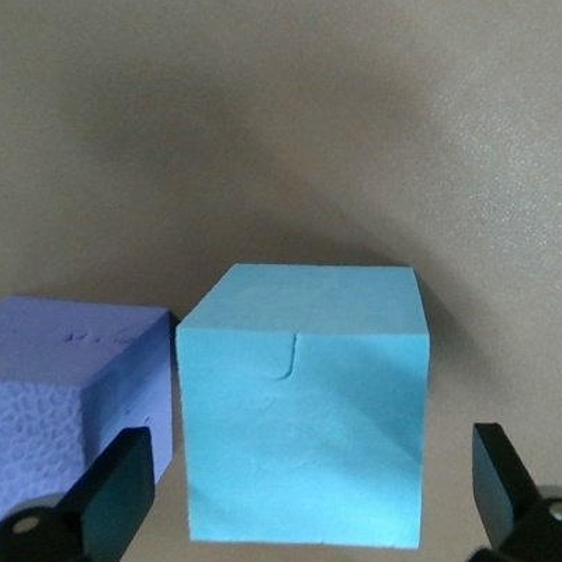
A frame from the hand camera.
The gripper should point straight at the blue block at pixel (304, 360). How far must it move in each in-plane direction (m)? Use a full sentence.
The sideways and vertical offset from the gripper's axis to the blue block at pixel (304, 360) is 0.000 m to the left and 0.034 m up.
